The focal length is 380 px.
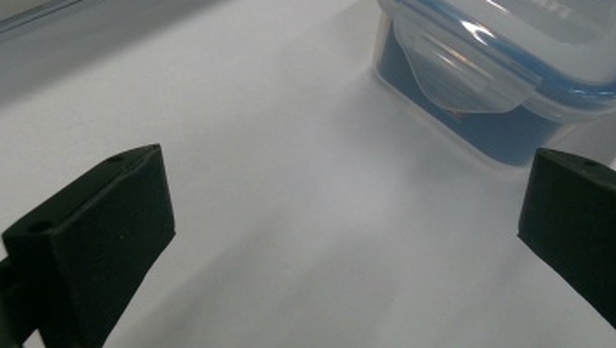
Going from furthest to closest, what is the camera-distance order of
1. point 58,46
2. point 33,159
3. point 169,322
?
point 58,46 > point 33,159 > point 169,322

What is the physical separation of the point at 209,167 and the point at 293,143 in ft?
0.107

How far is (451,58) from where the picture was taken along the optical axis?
120 mm

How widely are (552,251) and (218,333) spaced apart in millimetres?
90

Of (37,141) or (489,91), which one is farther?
(37,141)

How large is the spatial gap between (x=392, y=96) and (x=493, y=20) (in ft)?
0.182

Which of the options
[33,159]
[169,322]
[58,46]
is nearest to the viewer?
[169,322]

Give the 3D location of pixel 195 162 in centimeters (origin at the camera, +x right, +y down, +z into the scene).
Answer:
(-4.1, -0.4, 14.1)

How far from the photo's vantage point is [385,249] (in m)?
0.125

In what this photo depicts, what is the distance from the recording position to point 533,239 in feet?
0.295

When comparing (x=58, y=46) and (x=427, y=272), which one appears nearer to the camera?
(x=427, y=272)

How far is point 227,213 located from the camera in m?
0.130

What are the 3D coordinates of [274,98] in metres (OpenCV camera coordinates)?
(-0.014, -0.032, 0.158)

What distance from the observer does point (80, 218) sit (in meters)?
0.064

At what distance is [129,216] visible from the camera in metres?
0.077

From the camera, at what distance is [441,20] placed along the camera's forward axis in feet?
0.378

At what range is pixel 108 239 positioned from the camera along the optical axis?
7.1 centimetres

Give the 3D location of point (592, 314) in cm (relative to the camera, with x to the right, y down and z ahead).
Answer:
(8.9, 4.4, 11.5)

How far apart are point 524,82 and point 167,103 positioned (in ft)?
0.426

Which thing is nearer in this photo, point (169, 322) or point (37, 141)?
point (169, 322)

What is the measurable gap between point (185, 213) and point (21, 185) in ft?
0.191

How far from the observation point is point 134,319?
11.1 centimetres

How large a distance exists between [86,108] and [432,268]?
0.144 meters
